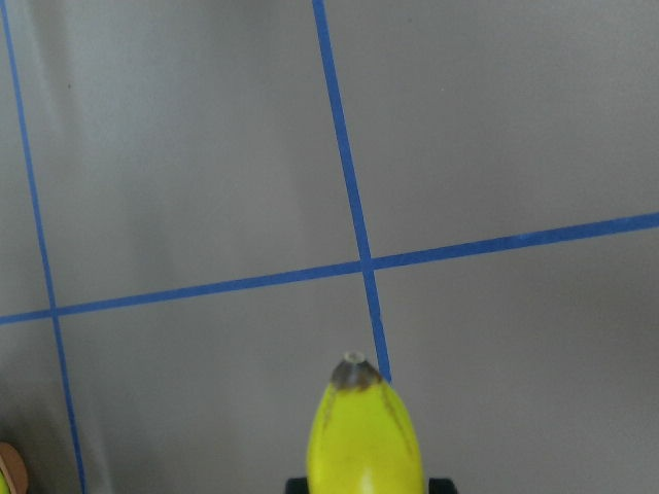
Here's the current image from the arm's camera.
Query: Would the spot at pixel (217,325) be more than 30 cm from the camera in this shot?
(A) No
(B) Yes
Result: (B) Yes
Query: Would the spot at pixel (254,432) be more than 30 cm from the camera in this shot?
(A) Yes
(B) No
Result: (A) Yes
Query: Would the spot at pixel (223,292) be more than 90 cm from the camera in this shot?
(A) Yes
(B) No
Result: (B) No
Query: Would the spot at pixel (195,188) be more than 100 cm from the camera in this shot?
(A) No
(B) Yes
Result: (A) No
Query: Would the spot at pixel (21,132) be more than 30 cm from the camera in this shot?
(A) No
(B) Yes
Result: (B) Yes
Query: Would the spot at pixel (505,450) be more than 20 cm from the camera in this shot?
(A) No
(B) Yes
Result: (B) Yes
